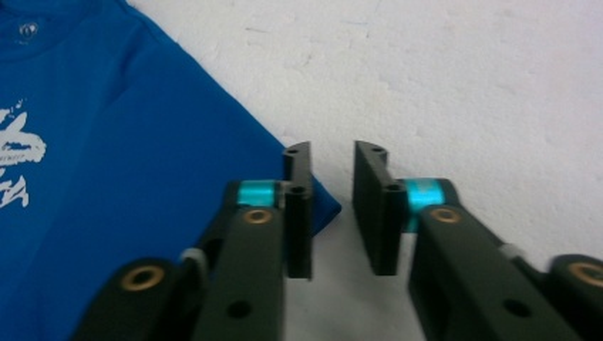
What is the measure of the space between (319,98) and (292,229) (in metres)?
0.08

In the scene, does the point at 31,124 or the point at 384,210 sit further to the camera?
the point at 31,124

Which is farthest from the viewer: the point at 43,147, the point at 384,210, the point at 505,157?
the point at 43,147

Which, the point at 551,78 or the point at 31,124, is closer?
the point at 551,78

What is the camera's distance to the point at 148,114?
0.485 feet

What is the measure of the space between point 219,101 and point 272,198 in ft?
0.26

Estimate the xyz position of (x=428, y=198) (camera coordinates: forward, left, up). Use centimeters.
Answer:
(7.5, -3.1, -0.7)

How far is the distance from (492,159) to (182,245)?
0.11 m

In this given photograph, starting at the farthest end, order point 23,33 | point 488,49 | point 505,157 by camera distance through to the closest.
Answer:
point 23,33 → point 488,49 → point 505,157

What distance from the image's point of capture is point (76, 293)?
0.372ft

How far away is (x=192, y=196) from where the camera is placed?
12.5 centimetres

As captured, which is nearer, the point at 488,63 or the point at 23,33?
the point at 488,63

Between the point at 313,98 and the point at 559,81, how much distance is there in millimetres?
95

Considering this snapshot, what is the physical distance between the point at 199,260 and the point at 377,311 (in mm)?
60

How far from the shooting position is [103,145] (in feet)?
0.47

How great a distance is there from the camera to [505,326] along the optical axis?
41mm

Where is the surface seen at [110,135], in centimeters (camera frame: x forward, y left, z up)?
(14.5, 9.0, 1.6)

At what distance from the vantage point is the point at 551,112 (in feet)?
0.37

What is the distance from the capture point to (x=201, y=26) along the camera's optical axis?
0.18 m

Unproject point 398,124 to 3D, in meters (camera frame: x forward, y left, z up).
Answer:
(0.123, -0.039, 0.018)

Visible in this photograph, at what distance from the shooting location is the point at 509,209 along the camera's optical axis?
0.328 feet

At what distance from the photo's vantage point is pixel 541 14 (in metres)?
0.13

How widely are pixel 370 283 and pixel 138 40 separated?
6.78 inches
